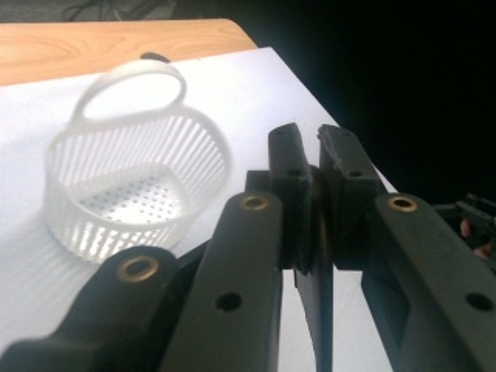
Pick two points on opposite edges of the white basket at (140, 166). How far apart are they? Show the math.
True span ≈ 14.5 cm
Edge pixels: (65, 246), (183, 104)
Span in the image = sqrt((183 - 65)^2 + (246 - 104)^2) = 185 px
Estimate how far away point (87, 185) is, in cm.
29.4
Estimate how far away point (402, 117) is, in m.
1.213
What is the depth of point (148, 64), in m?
0.226
